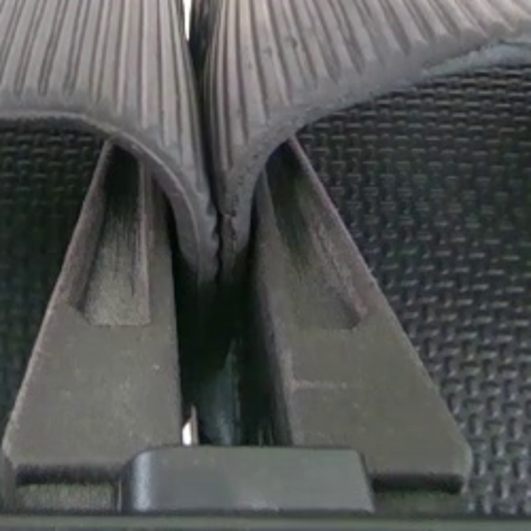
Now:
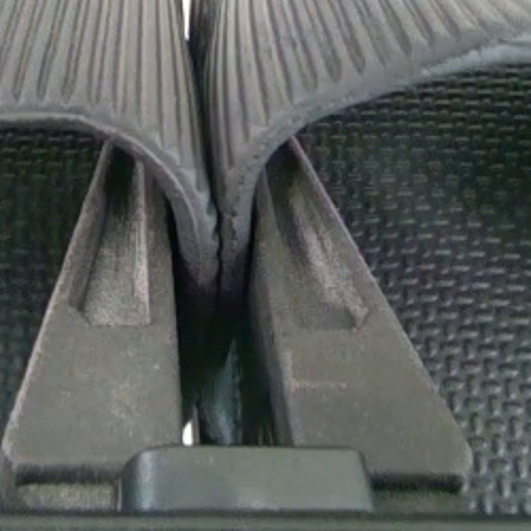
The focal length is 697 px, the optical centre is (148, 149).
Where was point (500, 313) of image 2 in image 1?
moved
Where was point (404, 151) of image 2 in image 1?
moved
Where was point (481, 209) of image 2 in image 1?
moved
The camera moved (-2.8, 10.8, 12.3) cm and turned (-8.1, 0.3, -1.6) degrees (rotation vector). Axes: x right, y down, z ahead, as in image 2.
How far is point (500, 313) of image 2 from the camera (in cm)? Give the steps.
Match in image 1: it moved, so can't triangulate
Depth by eye ≈ 10.6 cm
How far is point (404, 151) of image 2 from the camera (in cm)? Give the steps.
Match in image 1: it moved, so can't triangulate
Depth by eye ≈ 11.9 cm
